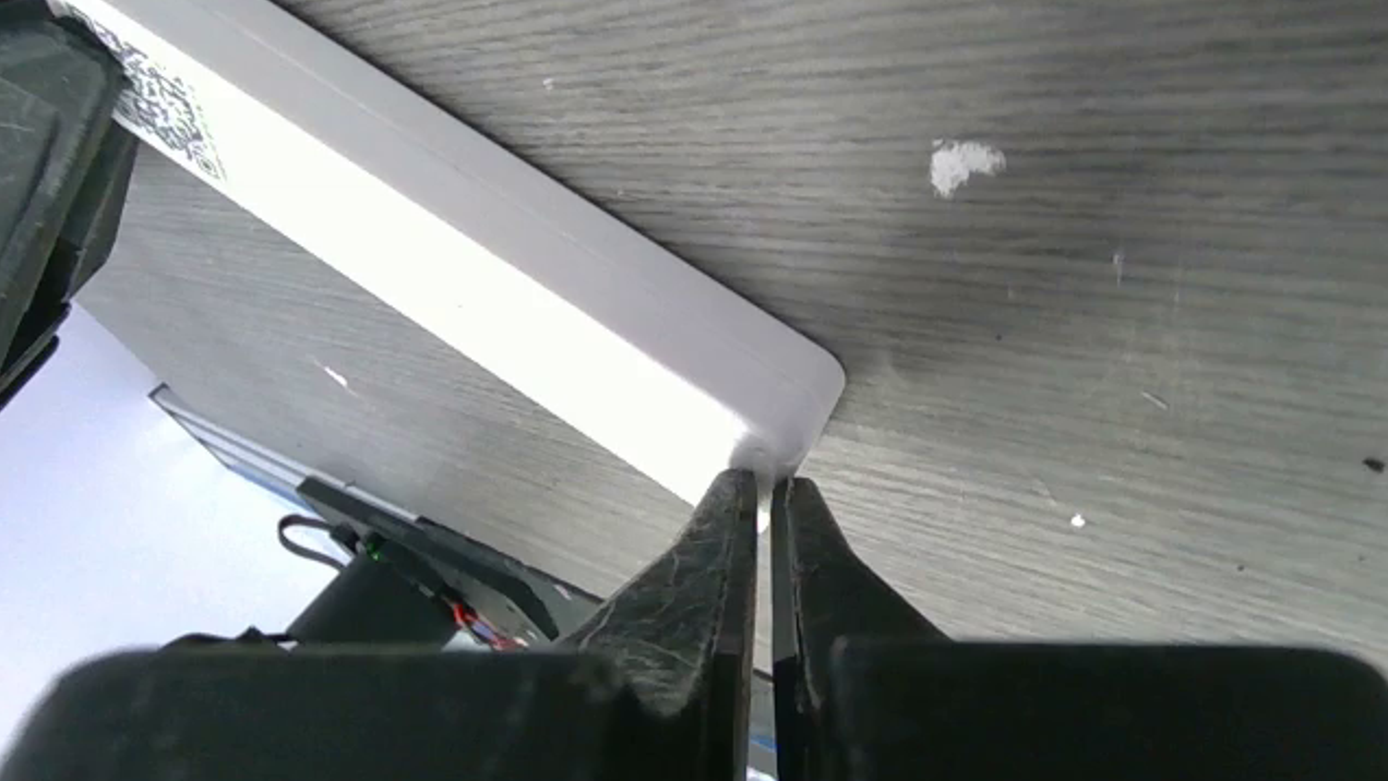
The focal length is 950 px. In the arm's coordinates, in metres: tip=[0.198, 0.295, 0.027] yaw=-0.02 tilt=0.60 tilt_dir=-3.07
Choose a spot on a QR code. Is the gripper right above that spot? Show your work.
QR code: pixel (156, 105)
Where the gripper would land: (825, 409)
Gap right in the image ≈ -0.123 m
Gap up in the image ≈ 0.027 m
Image right, in the arm's axes = (cos(yaw), sin(yaw)) = (cos(-0.02), sin(-0.02)) = (1.000, -0.020)
Image up, in the arm's axes = (-sin(yaw), cos(yaw)) = (0.020, 1.000)
Move = gap right × image right + gap up × image up = -0.123 × (1.000, -0.020) + 0.027 × (0.020, 1.000) = (-0.122, 0.029) m
Target = tip + move = (0.198, 0.295) + (-0.122, 0.029) = (0.076, 0.324) m
Length of the move = √((-0.122)² + 0.029²) = 0.125 m
Lined up (within 0.02 m)? 0.125 ≥ 0.02, so no
